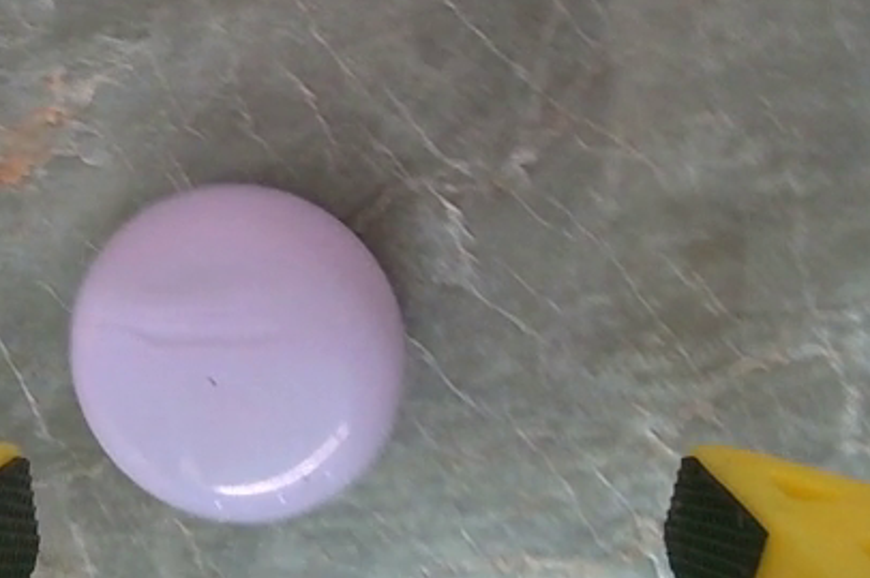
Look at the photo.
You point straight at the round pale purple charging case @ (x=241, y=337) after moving 1.5 cm to the left and 0.3 cm up.
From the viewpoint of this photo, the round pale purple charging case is 11.3 cm away.
